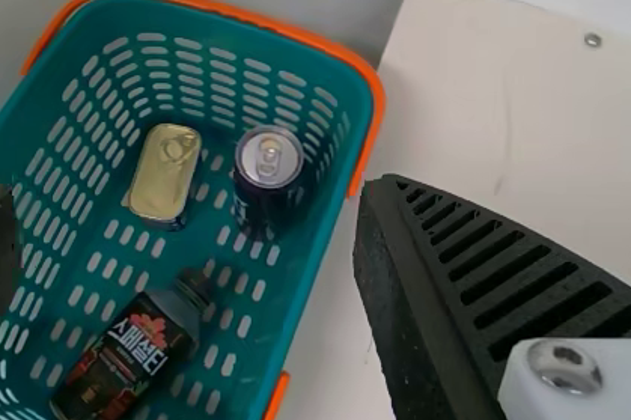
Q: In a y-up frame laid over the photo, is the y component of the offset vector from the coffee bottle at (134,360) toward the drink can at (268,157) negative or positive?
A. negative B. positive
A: B.
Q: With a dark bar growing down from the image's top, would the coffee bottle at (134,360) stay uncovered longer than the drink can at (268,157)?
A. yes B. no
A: A.
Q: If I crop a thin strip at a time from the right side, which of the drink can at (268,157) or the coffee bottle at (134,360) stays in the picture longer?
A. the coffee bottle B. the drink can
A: A.
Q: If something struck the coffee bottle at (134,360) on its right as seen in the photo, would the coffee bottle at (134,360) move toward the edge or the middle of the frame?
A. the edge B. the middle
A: A.
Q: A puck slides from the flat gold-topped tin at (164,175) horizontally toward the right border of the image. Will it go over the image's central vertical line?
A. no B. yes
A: B.
